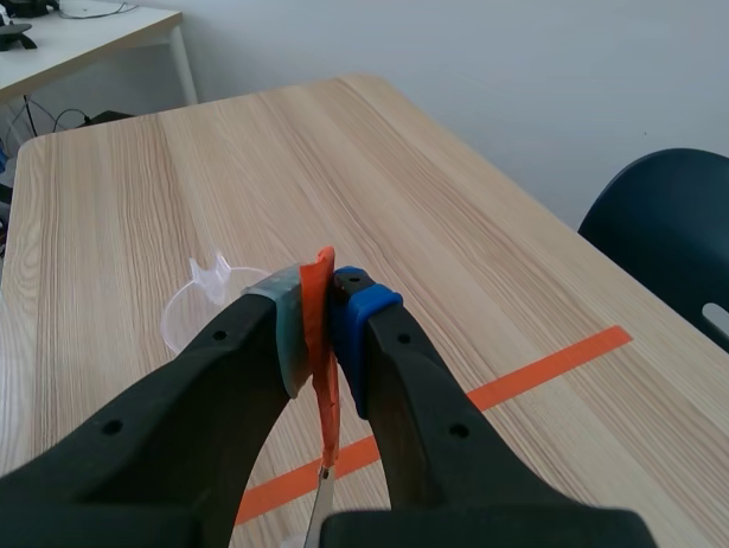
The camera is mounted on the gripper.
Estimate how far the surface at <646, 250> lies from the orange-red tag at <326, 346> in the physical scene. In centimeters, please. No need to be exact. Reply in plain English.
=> The Euclidean distance from the orange-red tag at <326, 346> to the surface at <646, 250> measures 56 centimeters.
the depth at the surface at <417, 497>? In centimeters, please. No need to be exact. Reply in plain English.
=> From the lens, the surface at <417, 497> is about 7 centimeters away.
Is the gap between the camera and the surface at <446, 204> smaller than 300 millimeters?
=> no
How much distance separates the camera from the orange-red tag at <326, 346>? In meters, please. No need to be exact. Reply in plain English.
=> The distance from the camera to the orange-red tag at <326, 346> is 0.12 meters.
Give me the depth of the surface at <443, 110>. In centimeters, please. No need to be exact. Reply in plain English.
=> In this image, the depth of the surface at <443, 110> is roughly 101 centimeters.
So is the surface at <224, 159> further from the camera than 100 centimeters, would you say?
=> no
